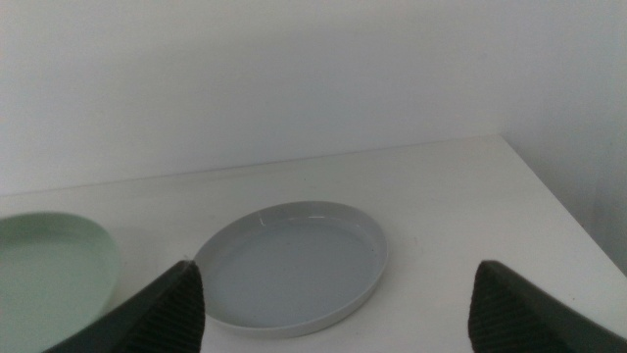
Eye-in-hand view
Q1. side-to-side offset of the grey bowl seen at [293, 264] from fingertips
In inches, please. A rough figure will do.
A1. Around 1 in to the left.

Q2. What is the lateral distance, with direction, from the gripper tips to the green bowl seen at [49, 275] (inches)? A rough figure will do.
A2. That's 11 in to the left.

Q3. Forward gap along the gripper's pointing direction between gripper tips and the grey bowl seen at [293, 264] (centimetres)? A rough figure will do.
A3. That'd be 27 cm.

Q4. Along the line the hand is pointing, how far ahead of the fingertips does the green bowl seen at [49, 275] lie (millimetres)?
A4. It's 288 mm.

